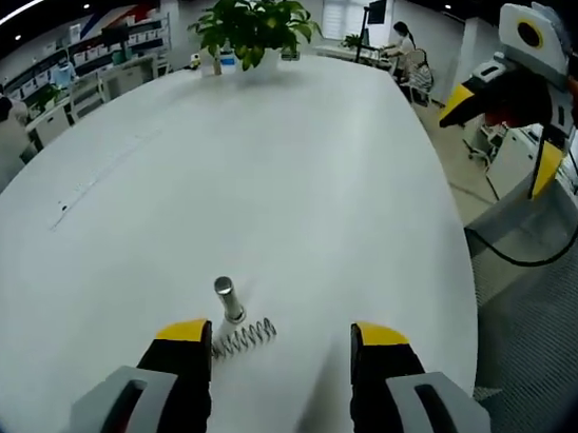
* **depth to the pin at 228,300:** 5.0 inches
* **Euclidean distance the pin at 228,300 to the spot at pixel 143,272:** 4.4 inches
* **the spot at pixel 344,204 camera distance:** 10.1 inches
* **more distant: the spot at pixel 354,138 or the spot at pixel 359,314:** the spot at pixel 354,138
